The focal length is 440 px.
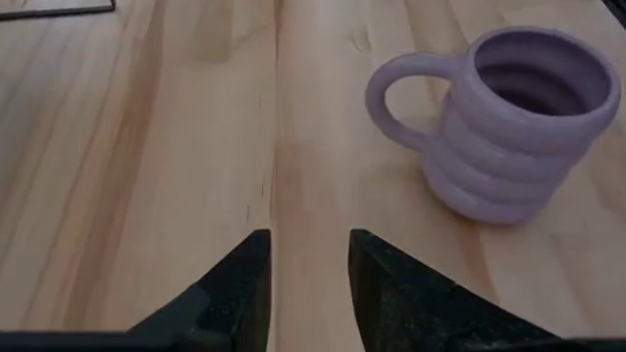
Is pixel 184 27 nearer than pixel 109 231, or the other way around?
pixel 109 231

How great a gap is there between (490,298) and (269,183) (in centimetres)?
16.9

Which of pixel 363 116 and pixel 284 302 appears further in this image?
pixel 363 116

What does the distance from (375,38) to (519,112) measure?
226 mm

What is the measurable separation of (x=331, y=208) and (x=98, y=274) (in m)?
0.168

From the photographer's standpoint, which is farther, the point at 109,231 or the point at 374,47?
the point at 374,47

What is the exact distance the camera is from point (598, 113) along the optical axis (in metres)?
0.237

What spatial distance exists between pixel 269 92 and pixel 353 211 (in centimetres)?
14.3

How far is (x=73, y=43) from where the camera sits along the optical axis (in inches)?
17.31

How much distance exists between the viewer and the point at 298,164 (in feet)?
1.124

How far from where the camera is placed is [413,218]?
31.3 centimetres

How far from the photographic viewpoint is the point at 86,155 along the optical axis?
0.348 metres

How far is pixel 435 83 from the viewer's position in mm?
397

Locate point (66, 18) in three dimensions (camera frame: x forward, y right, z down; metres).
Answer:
(0.467, -0.278, -0.178)

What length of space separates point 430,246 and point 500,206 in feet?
0.167

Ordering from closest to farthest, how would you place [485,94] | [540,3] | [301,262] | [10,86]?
[485,94], [301,262], [10,86], [540,3]

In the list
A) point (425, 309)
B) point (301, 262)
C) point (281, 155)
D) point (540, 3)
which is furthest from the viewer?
point (540, 3)

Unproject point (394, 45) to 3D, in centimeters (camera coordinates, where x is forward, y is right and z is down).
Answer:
(43.0, 7.8, -12.7)

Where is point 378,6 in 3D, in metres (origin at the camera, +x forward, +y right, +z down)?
(0.470, 0.068, -0.181)

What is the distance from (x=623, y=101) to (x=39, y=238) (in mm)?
477

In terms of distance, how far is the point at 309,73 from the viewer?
0.406 meters

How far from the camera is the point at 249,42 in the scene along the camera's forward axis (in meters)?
0.435

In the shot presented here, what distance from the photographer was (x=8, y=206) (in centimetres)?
31.7
